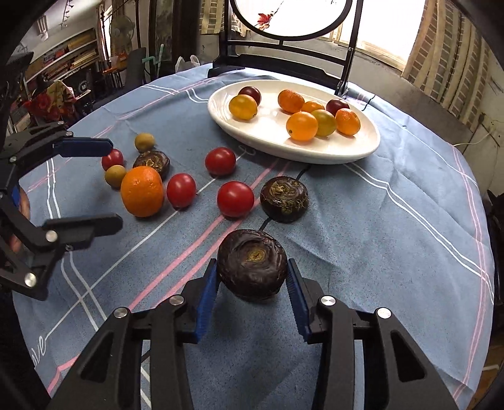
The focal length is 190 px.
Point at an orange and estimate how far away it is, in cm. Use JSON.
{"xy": [142, 192], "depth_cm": 13.6}
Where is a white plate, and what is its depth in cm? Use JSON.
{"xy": [265, 133], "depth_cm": 23.7}
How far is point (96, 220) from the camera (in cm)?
8.5
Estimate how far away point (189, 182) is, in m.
0.160
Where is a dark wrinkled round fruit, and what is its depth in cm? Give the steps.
Location: (251, 259)
Edges: (252, 229), (252, 301)
Size in the image = 301 - 229 = 72 px
True size ≈ 4.5 cm
Depth = focal length · true size / size in the image = 190 · 4.5 / 72 = 11.9 cm
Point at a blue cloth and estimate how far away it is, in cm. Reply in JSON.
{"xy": [391, 231], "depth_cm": 16.4}
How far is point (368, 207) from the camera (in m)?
0.180
